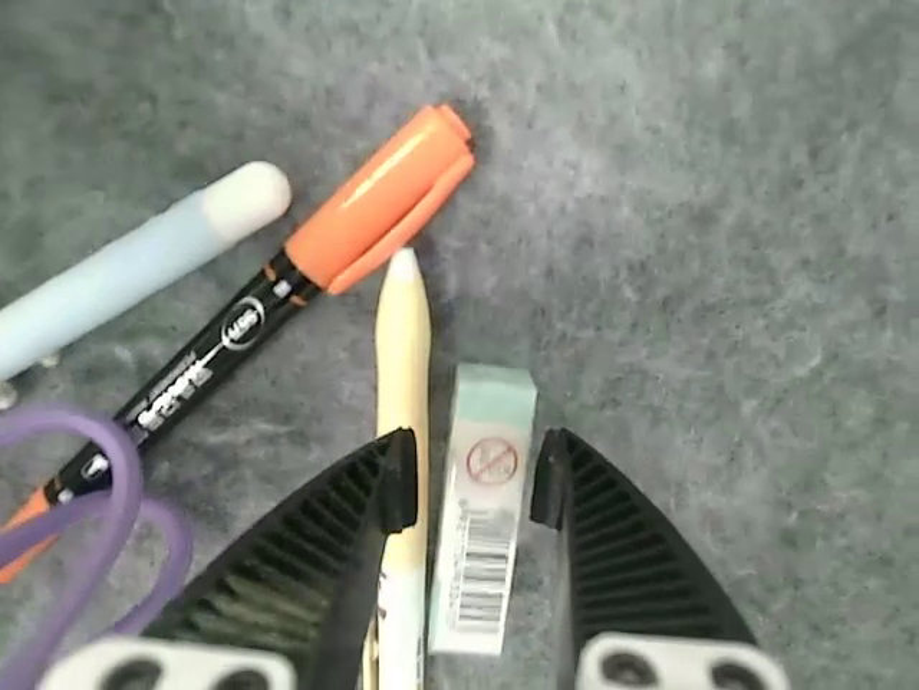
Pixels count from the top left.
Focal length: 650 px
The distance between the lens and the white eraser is 5 inches.
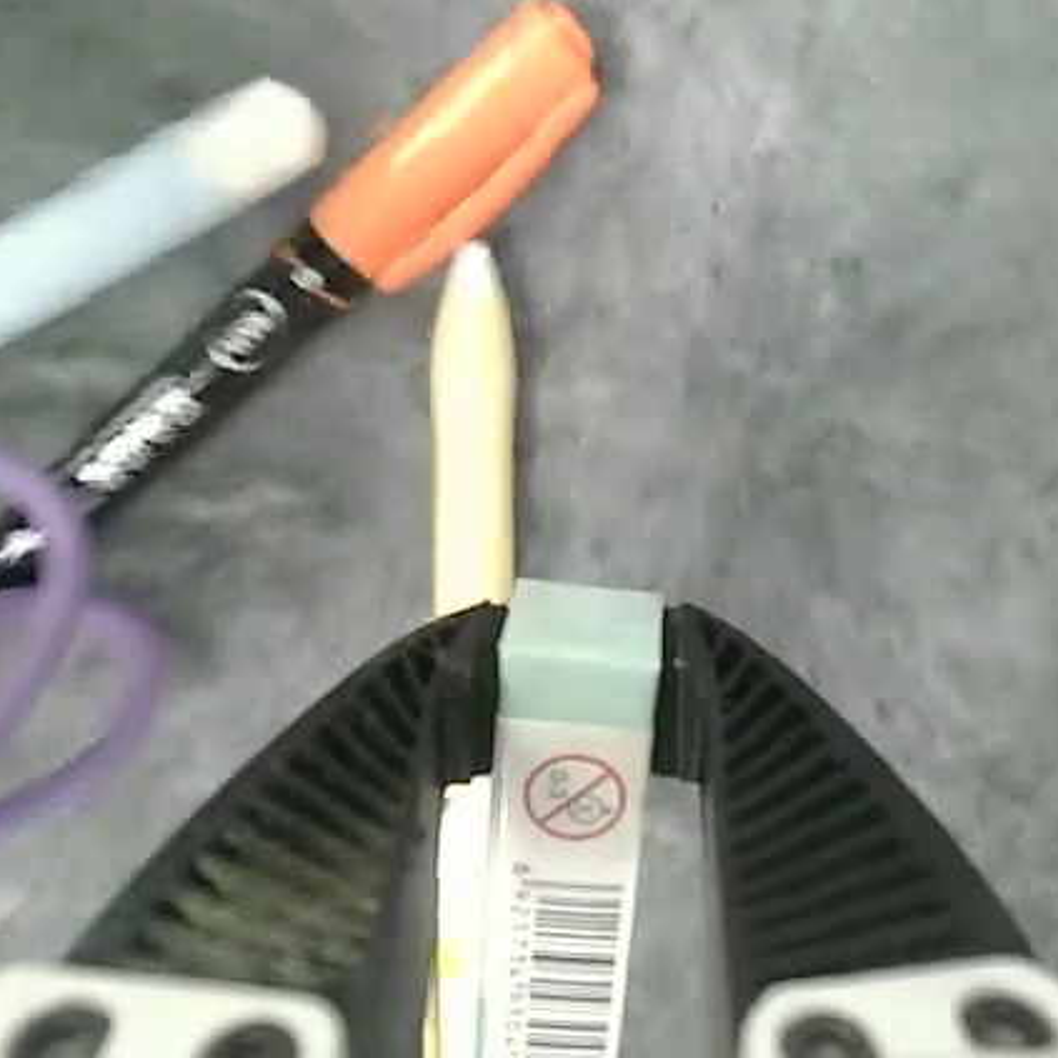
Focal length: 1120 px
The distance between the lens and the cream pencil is 6 inches.
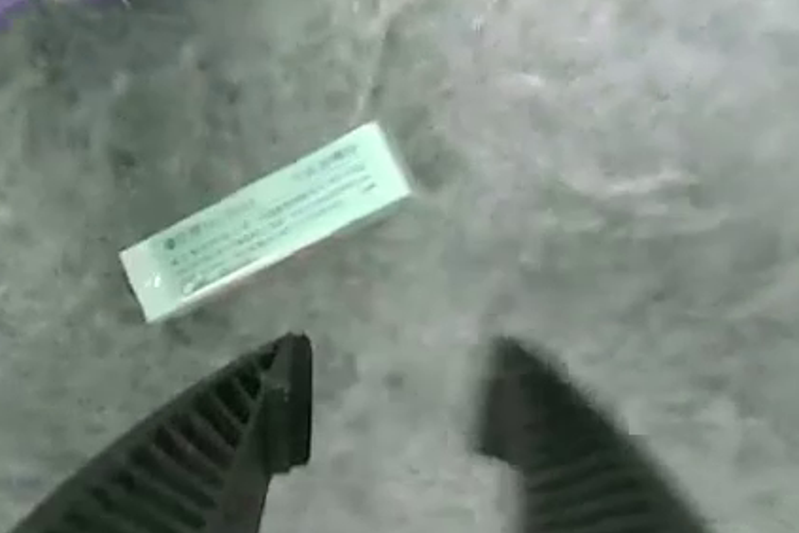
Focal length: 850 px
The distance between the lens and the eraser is 7 inches.
